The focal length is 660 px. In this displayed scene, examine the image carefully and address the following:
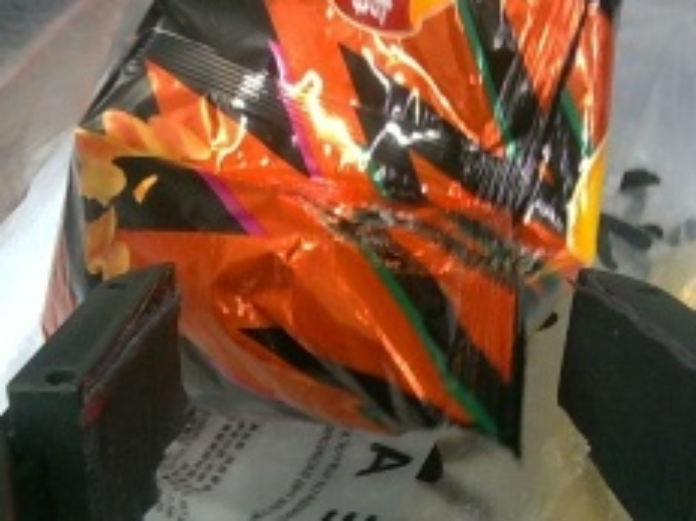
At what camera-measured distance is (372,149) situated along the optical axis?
0.444 ft

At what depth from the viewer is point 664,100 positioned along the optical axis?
0.241 m

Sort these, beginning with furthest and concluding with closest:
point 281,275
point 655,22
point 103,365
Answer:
point 655,22, point 281,275, point 103,365

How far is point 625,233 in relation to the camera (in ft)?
0.690

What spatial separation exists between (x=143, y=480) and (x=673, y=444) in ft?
0.212

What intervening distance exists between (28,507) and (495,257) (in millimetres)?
84

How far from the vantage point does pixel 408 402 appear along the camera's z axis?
0.373 ft

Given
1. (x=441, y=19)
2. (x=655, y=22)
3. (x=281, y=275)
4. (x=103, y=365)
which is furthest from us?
(x=655, y=22)

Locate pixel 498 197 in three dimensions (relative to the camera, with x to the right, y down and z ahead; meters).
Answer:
(0.027, -0.011, 0.122)

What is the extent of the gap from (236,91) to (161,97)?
0.047 ft

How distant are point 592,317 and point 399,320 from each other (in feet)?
0.104

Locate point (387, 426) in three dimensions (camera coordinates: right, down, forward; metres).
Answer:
(0.007, 0.030, 0.118)

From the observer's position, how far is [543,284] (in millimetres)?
122

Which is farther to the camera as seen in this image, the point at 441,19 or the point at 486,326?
the point at 441,19

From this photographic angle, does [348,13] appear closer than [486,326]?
No

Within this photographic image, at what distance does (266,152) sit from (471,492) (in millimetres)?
93

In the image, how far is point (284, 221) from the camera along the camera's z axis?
0.112 m

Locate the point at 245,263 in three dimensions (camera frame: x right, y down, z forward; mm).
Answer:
(-18, 1, 112)

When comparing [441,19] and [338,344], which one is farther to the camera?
[441,19]

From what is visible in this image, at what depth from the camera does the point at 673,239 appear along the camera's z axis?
0.681 feet

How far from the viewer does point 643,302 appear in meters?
0.089

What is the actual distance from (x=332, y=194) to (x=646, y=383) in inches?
2.40

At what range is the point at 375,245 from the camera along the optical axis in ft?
0.374
